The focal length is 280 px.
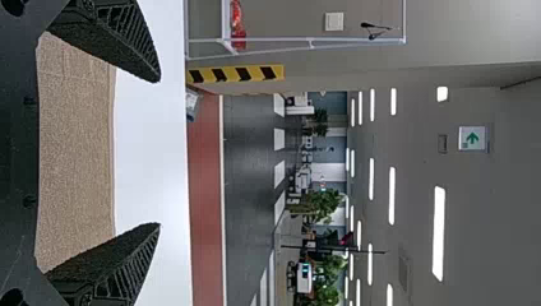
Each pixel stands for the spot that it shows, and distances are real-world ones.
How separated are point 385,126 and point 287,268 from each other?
4831 millimetres

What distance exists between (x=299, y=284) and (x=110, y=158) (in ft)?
28.134

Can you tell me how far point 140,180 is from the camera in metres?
0.391

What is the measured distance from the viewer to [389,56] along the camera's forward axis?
1.866 meters

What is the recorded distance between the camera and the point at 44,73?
9.77 inches

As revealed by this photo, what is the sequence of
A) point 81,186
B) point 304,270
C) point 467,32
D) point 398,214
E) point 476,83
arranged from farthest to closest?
point 304,270
point 398,214
point 476,83
point 467,32
point 81,186

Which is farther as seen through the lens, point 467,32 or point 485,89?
point 485,89

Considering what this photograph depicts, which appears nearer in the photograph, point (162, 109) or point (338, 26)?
point (162, 109)

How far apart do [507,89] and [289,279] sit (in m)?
7.242

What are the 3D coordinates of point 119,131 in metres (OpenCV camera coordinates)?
(-0.191, -0.025, 0.347)

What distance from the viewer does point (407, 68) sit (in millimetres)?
1873

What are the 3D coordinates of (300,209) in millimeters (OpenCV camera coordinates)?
(932, 1814, 8647)

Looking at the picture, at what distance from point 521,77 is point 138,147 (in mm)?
2725

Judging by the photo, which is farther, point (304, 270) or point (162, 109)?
point (304, 270)

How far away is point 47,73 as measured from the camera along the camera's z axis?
25.2cm

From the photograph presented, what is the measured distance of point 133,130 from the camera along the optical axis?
0.374 meters

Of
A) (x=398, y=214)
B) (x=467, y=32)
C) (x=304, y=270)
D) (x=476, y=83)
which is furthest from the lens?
(x=304, y=270)

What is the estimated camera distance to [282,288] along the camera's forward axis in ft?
23.923

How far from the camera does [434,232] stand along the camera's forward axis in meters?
3.860

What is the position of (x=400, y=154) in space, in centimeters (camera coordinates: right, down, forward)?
(261.1, 6.4, 556.1)

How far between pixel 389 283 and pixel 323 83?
568.2 centimetres

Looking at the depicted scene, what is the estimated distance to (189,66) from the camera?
2.123 metres

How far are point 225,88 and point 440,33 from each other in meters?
1.680
